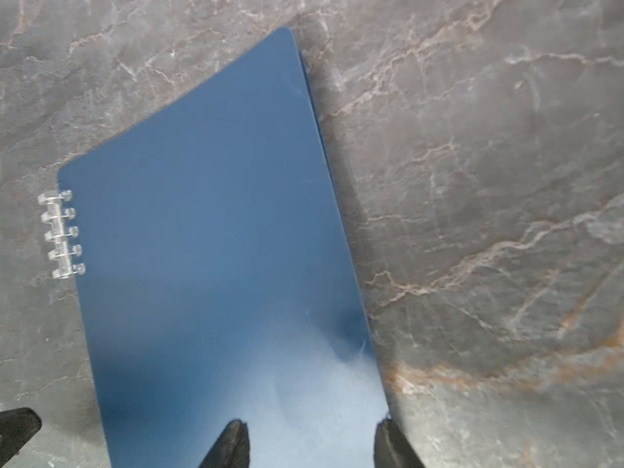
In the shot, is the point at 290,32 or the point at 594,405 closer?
the point at 594,405

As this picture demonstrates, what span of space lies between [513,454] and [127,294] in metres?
0.174

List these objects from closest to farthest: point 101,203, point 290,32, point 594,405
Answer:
point 594,405
point 290,32
point 101,203

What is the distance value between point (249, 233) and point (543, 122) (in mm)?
109

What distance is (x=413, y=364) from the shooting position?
117 mm

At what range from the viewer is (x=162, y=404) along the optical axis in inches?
6.13

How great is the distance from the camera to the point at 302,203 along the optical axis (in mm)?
129

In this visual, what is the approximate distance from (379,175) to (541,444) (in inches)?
3.85

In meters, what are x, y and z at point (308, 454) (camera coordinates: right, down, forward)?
(-0.002, 0.083, 0.129)

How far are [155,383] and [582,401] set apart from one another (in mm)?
171

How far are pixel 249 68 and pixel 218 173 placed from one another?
0.042 meters

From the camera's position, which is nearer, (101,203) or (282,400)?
(282,400)

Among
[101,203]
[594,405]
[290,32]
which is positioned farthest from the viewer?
[101,203]

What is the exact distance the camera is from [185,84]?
0.155 meters

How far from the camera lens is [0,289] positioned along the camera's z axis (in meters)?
0.211

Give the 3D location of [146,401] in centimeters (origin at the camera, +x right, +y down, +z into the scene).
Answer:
(-8.2, 7.7, 15.9)

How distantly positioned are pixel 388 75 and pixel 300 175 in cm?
4.6

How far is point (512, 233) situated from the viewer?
106 millimetres

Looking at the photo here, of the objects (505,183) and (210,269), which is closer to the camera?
(505,183)

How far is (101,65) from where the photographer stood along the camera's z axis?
17.5 cm

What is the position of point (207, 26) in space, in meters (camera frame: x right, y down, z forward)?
(-0.047, -0.086, 0.150)

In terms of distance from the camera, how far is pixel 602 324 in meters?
0.097

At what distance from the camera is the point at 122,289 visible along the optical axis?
0.166 m
